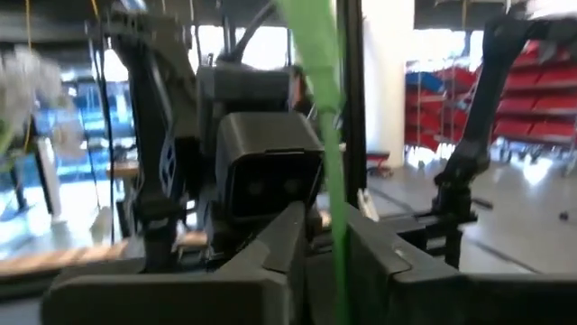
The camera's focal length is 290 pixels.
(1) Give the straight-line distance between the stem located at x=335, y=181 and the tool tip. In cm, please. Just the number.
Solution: 2.2
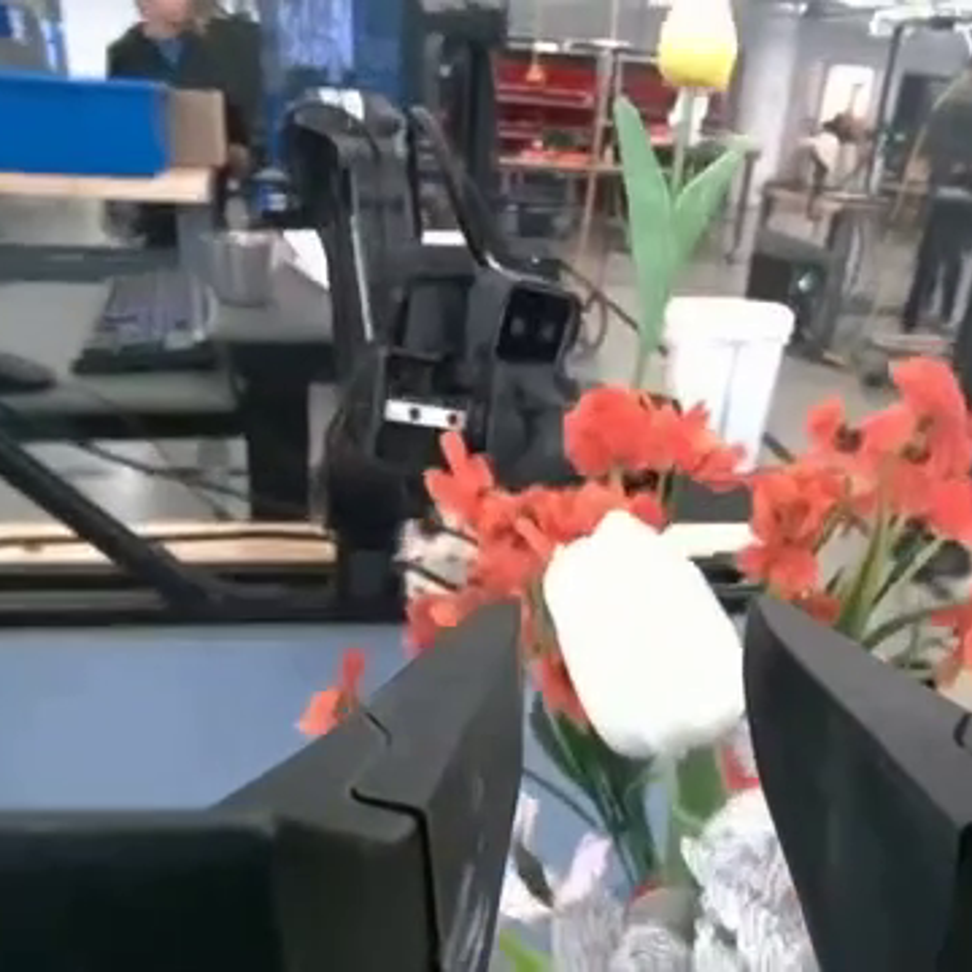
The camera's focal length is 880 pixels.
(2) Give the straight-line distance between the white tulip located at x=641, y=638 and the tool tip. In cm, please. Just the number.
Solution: 5.9
